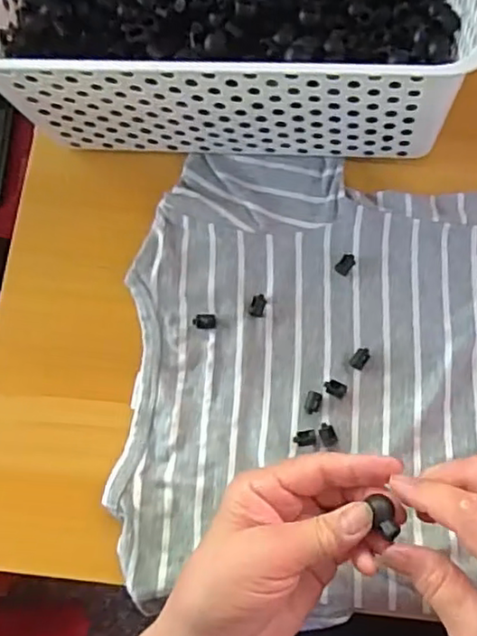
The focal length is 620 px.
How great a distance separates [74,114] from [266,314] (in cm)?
17.3

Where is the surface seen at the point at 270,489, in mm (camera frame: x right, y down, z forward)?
(17, 89, 315)

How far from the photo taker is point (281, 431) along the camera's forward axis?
39.1 centimetres

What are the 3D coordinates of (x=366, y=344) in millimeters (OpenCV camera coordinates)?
(85, 18, 399)

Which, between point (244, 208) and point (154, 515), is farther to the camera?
point (244, 208)

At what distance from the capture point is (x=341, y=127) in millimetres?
390

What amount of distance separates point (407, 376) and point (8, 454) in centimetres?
27.5

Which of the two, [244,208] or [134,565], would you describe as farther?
[244,208]

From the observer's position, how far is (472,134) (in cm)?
45.2

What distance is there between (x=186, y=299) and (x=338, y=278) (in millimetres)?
103

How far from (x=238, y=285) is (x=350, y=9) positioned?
200 mm

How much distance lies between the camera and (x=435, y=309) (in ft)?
1.304

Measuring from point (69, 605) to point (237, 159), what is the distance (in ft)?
2.318

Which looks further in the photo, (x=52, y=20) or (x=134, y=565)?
(x=52, y=20)

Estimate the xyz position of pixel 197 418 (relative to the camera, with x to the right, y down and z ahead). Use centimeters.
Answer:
(-2.5, 6.6, 40.3)

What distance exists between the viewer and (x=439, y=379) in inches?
15.00

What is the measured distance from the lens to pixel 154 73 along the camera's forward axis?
1.180 ft

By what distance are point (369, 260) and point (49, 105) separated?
0.221 meters

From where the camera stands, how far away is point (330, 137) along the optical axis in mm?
406

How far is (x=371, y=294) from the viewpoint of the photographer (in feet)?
1.339

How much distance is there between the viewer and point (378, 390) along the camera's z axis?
390 mm
